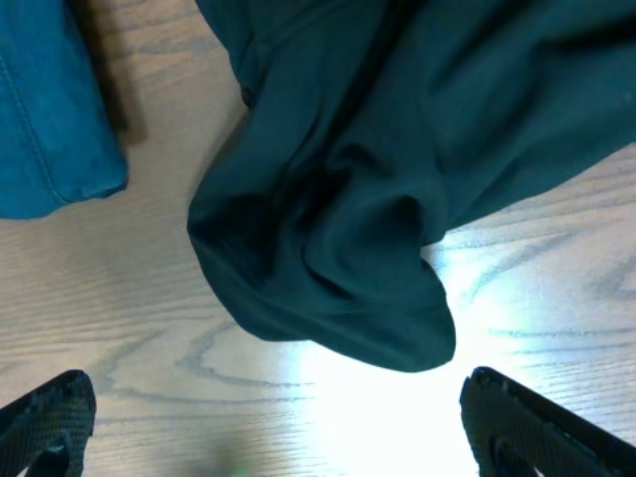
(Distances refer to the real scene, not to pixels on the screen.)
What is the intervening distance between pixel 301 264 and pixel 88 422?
15.3cm

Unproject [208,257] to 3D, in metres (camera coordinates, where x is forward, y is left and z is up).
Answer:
(0.278, 0.072, -0.013)

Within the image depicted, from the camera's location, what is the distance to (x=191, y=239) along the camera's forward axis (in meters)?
0.286

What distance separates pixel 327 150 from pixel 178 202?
0.395ft

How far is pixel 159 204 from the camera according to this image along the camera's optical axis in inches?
12.02

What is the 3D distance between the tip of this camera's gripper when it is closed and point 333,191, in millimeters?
155

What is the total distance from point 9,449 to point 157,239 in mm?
263

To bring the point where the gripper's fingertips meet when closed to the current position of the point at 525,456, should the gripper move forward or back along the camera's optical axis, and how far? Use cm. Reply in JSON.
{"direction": "back", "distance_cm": 1.8}

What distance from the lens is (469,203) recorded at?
0.273 meters

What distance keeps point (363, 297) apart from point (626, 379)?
21.7 centimetres

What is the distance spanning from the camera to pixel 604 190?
28.4 centimetres

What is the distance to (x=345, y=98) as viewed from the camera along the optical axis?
24.8 centimetres

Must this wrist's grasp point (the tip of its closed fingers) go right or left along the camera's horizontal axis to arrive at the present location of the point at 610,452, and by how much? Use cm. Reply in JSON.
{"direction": "right", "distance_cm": 4.9}

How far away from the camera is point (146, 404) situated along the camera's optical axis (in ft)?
1.188

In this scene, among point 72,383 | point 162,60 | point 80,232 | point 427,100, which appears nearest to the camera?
point 72,383

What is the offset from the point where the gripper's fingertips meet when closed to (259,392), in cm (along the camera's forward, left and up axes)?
(25.5, 3.9, -9.3)

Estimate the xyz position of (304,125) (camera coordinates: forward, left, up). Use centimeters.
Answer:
(24.8, 0.9, 6.5)

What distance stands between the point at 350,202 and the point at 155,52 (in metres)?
0.167

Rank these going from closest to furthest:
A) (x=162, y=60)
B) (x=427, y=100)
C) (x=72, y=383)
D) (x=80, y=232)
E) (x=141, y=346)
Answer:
(x=72, y=383) → (x=427, y=100) → (x=162, y=60) → (x=80, y=232) → (x=141, y=346)

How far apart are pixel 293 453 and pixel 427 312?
0.196 metres

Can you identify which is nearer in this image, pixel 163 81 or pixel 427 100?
pixel 427 100

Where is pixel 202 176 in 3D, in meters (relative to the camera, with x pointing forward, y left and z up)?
(0.297, 0.082, 0.043)

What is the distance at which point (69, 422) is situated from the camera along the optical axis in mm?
81

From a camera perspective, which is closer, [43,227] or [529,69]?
[529,69]

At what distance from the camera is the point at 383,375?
336 millimetres

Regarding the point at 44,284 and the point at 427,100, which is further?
the point at 44,284

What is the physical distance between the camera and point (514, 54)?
0.245m
